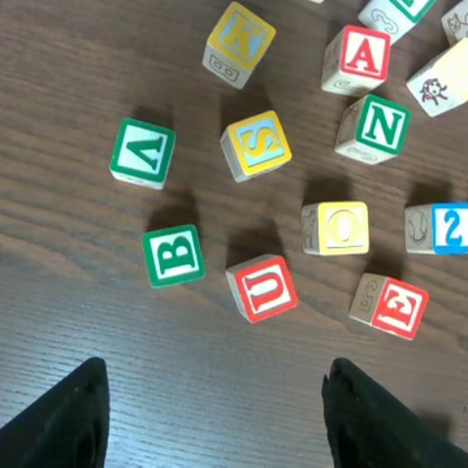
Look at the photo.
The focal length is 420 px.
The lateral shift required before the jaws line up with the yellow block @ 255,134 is 24 millimetres right.
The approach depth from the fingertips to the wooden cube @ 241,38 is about 189 millimetres.
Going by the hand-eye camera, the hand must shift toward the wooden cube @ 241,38 up.
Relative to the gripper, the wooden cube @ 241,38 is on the right.
